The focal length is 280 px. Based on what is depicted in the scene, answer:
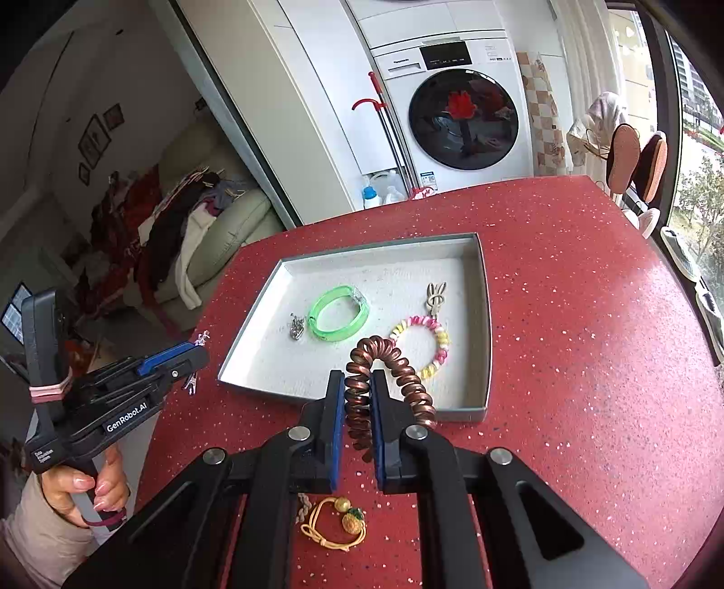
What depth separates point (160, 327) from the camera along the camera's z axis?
1.244m

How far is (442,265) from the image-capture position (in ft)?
1.078

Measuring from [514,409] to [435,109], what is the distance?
1.192 meters

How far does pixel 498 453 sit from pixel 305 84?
1.175 meters

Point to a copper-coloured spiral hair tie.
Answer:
[389, 361]

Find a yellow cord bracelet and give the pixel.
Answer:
(337, 523)

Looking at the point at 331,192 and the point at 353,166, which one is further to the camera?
the point at 353,166

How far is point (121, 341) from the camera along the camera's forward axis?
185.3cm

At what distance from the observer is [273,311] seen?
0.390m

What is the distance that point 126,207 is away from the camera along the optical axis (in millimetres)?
1532

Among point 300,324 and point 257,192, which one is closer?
point 300,324

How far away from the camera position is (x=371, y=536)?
0.169 metres

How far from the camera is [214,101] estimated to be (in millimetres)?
775

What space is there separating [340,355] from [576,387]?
240mm

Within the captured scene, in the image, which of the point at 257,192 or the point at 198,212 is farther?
the point at 257,192

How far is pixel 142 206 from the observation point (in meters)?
1.481

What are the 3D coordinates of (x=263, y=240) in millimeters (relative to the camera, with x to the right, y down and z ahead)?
(-202, -152, 579)

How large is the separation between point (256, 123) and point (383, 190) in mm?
675

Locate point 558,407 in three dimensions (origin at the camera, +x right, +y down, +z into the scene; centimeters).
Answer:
(17.1, 8.3, 17.7)
